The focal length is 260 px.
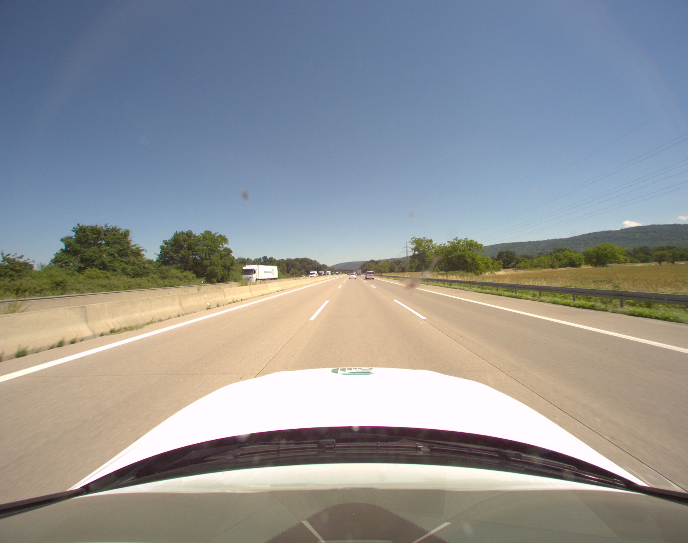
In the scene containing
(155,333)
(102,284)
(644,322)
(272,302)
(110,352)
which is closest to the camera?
(110,352)

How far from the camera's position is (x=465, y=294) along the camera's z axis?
16.7 m

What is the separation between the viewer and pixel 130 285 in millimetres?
36604

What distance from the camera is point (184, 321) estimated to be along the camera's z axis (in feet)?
27.8

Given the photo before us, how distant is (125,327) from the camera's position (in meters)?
7.34

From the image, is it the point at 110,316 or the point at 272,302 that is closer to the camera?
the point at 110,316

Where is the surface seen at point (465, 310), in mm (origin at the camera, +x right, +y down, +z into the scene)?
(4492, 1545, 9889)

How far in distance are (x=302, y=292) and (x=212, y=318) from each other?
11.7m

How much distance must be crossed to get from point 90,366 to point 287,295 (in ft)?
45.4

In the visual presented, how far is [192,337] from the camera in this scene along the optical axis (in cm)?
635

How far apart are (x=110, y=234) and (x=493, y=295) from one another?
53294mm

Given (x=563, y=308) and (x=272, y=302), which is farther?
(x=272, y=302)

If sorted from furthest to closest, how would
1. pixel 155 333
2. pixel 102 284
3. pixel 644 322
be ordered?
pixel 102 284 → pixel 644 322 → pixel 155 333

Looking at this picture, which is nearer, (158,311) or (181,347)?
(181,347)

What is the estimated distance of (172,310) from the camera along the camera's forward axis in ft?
31.2

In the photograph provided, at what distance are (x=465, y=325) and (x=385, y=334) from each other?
8.50ft

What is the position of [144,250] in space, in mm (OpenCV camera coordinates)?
(-35167, -3353, 44392)

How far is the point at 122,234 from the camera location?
41391 millimetres

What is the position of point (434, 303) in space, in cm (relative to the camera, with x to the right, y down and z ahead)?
(411, 158, 1232)

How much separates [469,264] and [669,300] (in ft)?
154

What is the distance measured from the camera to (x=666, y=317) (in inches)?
299

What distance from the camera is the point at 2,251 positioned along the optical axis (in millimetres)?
26575

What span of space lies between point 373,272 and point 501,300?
1809 inches
